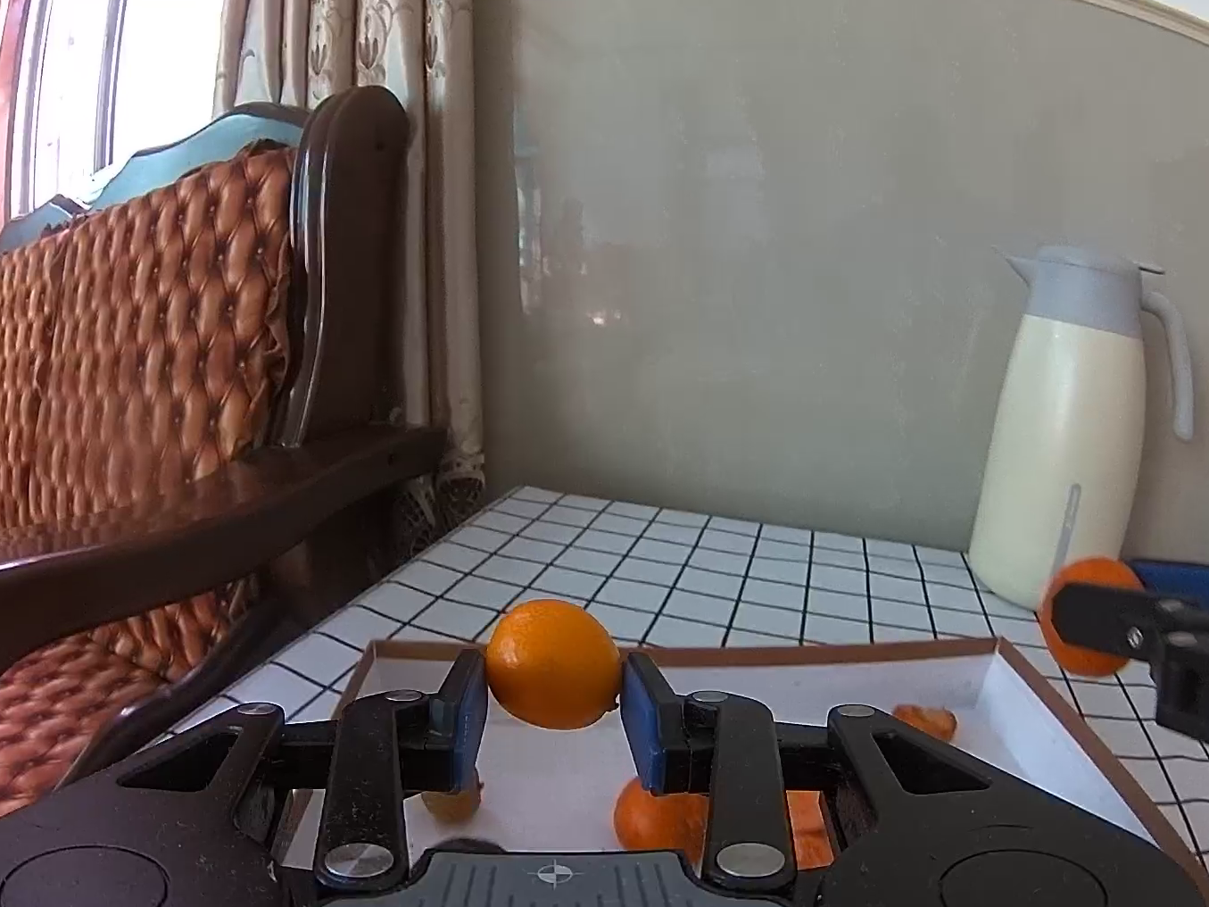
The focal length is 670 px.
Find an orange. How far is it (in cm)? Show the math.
Position in the image: (553, 665)
Edges: (552, 599), (552, 728)
Size in pixels = 728 - 599 = 129 px
True size ≈ 2.9 cm
Distance from the camera = focal length * true size / size in pixels = 670 * 2.9 / 129 = 15.1 cm
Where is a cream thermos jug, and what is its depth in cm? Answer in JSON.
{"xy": [1064, 456], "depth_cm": 37.2}
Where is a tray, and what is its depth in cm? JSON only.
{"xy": [553, 786], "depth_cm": 27.5}
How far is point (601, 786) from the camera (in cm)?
27.6
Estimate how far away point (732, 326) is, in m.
0.584
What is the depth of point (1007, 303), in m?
0.472
